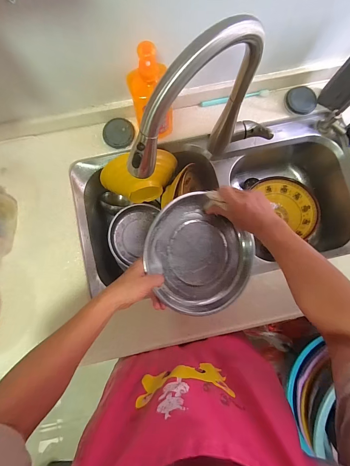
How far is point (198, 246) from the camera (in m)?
0.500
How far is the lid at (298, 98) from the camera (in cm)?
68.0
